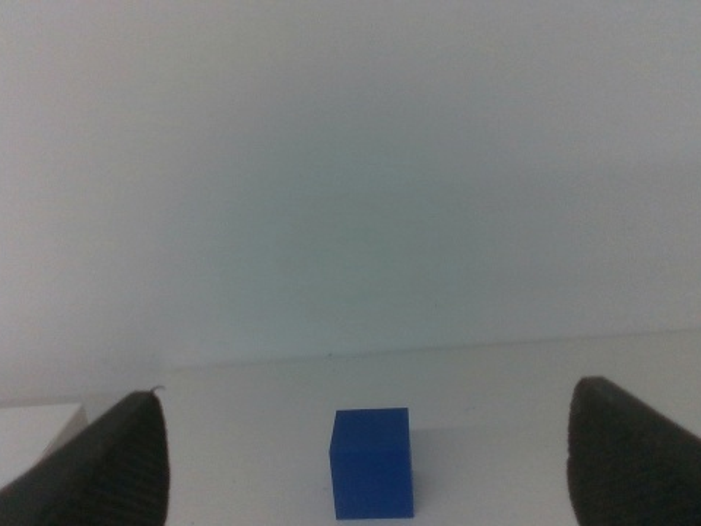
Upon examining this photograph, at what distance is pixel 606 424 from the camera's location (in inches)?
4.02

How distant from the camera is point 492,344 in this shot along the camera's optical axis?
2.163 feet

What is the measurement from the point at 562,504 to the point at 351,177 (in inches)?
12.73

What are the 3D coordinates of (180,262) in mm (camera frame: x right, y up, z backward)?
(-162, 1, -630)

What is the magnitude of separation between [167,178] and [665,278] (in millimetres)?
479

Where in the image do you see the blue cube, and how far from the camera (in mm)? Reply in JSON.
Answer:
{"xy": [371, 462], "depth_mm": 413}

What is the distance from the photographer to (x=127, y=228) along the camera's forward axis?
24.40 inches

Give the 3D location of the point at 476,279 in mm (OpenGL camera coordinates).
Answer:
(122, -16, -638)

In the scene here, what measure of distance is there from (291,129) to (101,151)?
173 millimetres

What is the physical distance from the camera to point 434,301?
25.40 inches

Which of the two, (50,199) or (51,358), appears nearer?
(50,199)

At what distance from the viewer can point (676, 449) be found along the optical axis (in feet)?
0.293

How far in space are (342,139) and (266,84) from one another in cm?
8.2

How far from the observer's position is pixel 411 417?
0.546m

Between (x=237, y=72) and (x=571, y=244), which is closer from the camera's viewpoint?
(x=237, y=72)

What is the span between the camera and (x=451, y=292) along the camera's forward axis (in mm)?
642

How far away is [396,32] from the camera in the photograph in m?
0.568

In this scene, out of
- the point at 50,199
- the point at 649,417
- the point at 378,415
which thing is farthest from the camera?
the point at 50,199
